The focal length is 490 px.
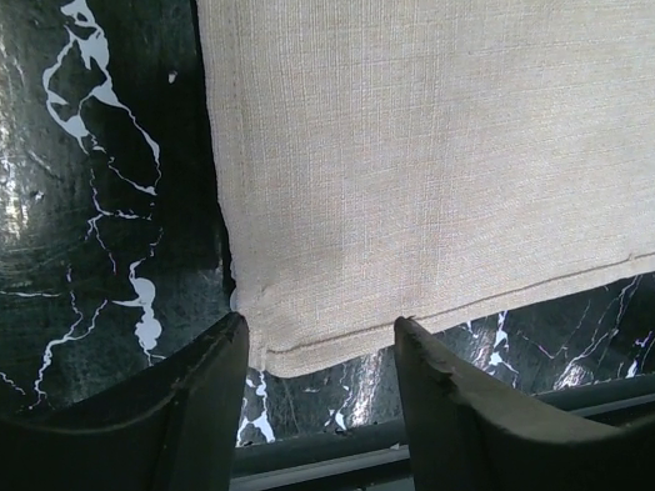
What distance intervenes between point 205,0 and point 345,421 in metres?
0.176

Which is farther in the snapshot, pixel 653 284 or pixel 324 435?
pixel 653 284

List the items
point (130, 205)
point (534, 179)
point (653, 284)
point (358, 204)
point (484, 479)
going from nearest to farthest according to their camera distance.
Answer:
1. point (484, 479)
2. point (130, 205)
3. point (358, 204)
4. point (534, 179)
5. point (653, 284)

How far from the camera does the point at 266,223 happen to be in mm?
165

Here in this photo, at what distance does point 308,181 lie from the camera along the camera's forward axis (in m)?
0.163

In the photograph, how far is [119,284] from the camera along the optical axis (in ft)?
0.511

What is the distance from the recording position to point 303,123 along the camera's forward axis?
154mm

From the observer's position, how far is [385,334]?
0.203 m

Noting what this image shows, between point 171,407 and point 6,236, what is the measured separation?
95 millimetres

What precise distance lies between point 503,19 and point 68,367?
186 mm

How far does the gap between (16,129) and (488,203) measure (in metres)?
0.159

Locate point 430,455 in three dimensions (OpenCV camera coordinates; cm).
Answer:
(2.0, 4.1, 9.3)

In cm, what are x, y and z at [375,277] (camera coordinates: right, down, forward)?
(1.9, 1.3, 19.0)

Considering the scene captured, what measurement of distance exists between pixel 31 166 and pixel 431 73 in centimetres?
12.4

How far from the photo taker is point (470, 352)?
9.05 inches

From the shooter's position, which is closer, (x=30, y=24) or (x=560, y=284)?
(x=30, y=24)

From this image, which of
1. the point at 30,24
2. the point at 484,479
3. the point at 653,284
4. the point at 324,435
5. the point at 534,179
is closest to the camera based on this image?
the point at 484,479

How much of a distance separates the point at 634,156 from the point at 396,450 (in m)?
0.178

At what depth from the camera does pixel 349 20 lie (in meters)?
0.146

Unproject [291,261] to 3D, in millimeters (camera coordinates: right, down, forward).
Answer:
(-13, 6, 174)

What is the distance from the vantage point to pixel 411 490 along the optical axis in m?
0.259

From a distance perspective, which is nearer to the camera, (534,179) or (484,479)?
(484,479)

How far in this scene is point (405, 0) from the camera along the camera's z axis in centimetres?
14.9
